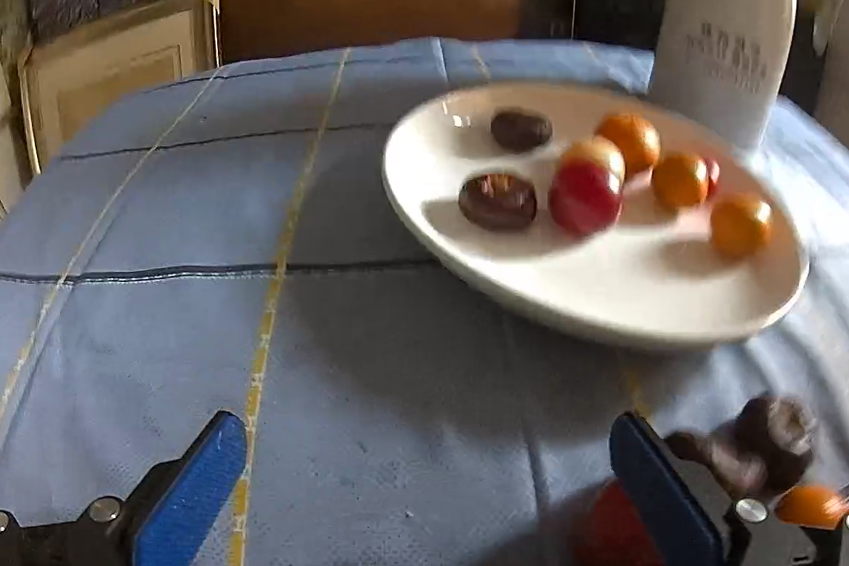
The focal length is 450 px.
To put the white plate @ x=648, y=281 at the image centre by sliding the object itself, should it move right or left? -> left
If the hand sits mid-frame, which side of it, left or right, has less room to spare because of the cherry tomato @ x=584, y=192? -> right
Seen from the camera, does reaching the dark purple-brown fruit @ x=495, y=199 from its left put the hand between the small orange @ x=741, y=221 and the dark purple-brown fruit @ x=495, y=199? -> no
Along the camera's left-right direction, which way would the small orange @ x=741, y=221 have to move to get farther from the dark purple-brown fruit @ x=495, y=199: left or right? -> right
